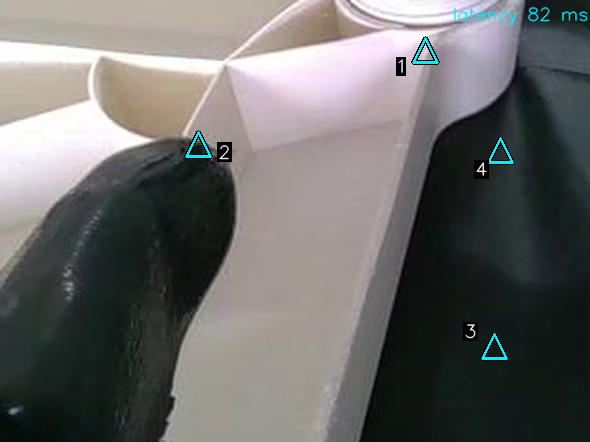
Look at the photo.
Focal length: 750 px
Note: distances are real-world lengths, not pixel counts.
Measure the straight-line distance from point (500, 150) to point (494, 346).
6.4 cm.
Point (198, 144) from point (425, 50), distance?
10.8 cm.
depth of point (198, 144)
9.6 cm.
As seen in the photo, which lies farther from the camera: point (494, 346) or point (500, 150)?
Point (500, 150).
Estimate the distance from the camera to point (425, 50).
18.8 cm.
